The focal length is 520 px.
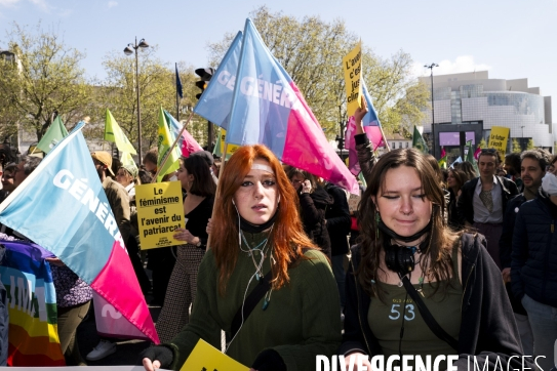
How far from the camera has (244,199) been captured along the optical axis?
96.6 inches

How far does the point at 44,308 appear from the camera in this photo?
3.40 m

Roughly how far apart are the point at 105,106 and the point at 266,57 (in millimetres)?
37568

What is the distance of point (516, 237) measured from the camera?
4.14 meters

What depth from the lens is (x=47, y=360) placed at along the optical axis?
134 inches

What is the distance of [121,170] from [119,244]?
515cm

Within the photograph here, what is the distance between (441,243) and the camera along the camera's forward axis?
199cm

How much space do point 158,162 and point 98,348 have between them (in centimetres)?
397

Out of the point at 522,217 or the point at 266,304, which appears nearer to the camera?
the point at 266,304

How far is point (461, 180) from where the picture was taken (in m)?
7.95

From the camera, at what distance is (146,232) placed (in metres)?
4.27

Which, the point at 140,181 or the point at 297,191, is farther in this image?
the point at 140,181

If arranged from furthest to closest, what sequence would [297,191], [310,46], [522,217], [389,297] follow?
[310,46]
[297,191]
[522,217]
[389,297]

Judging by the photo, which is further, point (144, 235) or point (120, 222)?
point (120, 222)

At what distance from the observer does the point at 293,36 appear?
3123 centimetres

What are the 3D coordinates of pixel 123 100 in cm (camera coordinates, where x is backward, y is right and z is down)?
(-3769, -1135, -620)

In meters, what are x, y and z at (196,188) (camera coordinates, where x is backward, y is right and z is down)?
(-4.87, -0.78, 0.02)

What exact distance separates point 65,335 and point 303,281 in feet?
8.30

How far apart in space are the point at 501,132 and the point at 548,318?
1034 cm

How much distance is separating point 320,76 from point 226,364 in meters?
31.5

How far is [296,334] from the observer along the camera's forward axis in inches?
88.7

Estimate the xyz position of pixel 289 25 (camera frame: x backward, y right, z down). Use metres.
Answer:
(-31.07, 0.68, -9.69)

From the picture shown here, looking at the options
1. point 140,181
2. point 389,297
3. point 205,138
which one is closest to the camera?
point 389,297
